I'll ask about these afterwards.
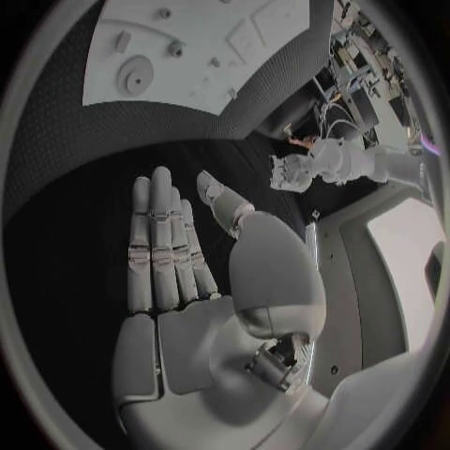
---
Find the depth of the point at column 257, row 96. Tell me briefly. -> Roughly 39.5 centimetres from the viewpoint.
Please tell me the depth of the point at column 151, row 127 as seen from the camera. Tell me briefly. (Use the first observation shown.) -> 24.9 centimetres from the camera.
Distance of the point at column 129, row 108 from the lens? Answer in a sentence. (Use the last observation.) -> Its depth is about 16.4 centimetres.
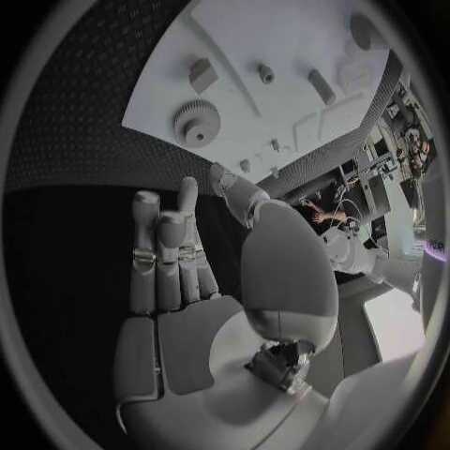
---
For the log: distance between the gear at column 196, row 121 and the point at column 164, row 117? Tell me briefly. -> Roughly 4.0 centimetres.
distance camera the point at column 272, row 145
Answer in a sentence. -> It's roughly 23.9 centimetres from the lens.
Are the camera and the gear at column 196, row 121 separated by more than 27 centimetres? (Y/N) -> N
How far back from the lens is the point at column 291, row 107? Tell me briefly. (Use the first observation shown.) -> About 99.0 centimetres from the camera.
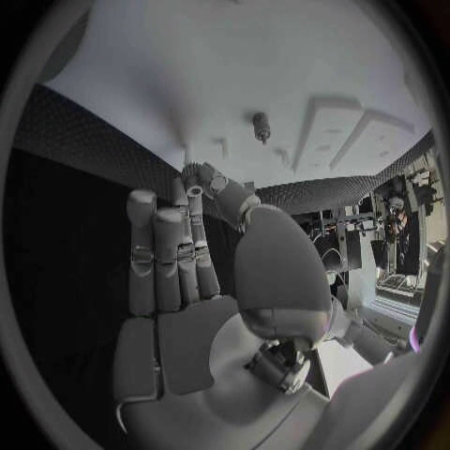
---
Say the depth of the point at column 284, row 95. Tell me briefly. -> 7.0 centimetres, roughly.
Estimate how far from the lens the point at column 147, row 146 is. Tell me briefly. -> About 11.3 centimetres.
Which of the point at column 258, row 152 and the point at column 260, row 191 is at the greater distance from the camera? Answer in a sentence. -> The point at column 260, row 191 sits farther back.
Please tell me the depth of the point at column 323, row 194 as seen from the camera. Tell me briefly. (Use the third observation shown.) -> 29.5 centimetres or so.
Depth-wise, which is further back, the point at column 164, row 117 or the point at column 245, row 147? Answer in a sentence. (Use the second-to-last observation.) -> The point at column 245, row 147 is farther.
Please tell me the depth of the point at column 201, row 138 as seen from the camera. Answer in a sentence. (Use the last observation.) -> I'd say 11.6 centimetres.
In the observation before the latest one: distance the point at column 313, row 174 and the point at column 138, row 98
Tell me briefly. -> 71.8 centimetres or so.
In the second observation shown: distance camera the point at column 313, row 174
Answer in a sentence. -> I'd estimate 52.9 centimetres.
